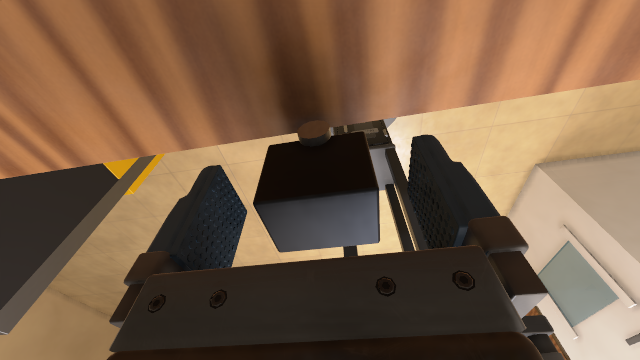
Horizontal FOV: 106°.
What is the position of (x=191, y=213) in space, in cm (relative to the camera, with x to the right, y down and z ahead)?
(-5.3, 1.4, 10.1)

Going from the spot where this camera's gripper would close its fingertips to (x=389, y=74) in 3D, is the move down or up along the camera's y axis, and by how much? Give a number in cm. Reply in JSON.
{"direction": "up", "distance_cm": 6.5}

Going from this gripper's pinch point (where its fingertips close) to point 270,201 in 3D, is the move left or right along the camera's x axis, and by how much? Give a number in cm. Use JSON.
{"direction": "left", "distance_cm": 2.3}

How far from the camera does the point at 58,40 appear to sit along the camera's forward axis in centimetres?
13.8

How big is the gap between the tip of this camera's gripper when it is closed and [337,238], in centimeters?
3.4

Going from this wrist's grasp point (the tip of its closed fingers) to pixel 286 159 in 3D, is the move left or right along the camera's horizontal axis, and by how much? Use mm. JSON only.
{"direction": "left", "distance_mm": 18}

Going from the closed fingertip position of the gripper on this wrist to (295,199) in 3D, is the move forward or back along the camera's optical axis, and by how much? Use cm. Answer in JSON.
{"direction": "back", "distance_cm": 1.9}

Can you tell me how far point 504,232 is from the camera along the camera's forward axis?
6.9 cm

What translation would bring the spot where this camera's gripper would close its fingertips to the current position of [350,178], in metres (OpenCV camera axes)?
(0.015, 0.000, -0.016)

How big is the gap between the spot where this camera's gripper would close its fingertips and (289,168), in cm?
1.7

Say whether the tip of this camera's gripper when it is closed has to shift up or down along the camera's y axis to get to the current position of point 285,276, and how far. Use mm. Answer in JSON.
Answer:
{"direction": "down", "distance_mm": 26}

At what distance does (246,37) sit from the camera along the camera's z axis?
136 millimetres

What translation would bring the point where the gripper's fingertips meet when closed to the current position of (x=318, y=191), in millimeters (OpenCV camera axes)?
(0, 6, -19)

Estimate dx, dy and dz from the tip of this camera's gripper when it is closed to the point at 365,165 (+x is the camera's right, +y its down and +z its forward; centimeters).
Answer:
(2.3, -0.7, -1.1)

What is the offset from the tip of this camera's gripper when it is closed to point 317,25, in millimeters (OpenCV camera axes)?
(-1, -84, 1)

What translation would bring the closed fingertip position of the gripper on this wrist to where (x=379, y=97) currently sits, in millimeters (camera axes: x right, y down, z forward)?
(40, -54, 29)

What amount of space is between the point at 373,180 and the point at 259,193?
0.055 meters

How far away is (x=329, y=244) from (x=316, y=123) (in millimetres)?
72

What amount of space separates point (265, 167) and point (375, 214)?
64mm

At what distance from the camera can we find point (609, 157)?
4.040 feet
